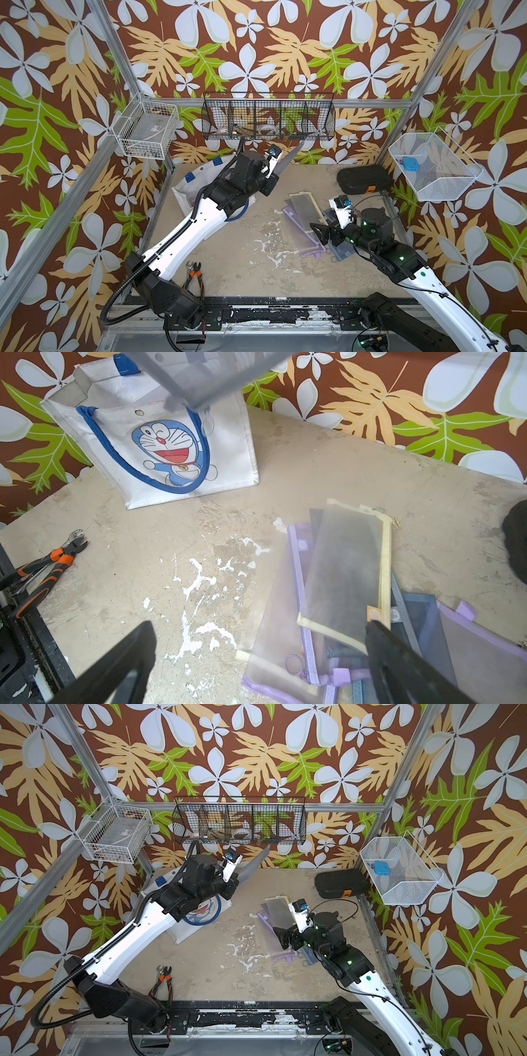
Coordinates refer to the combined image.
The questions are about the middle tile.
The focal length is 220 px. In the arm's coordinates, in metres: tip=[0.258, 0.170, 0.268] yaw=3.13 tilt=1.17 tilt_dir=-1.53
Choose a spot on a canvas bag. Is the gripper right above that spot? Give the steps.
Canvas bag: at (239, 451)
Going straight down, the gripper lands at: (281, 683)
Gap right in the picture ≈ -0.063 m
Gap up in the picture ≈ 0.351 m
Picture right, in the arm's axes = (cos(yaw), sin(yaw)) = (cos(3.13), sin(3.13)) = (-1.000, 0.012)
Picture up, in the arm's axes = (-sin(yaw), cos(yaw)) = (-0.012, -1.000)
Move = gap right × picture right + gap up × picture up = -0.063 × (-1.000, 0.012) + 0.351 × (-0.012, -1.000) = (0.059, -0.352) m
Target = tip + move = (0.258, 0.170) + (0.059, -0.352) = (0.317, -0.182) m
Length of the move = √(0.059² + (-0.352)²) = 0.357 m
Lined up (within 0.02 m)? 0.357 ≥ 0.02, so no
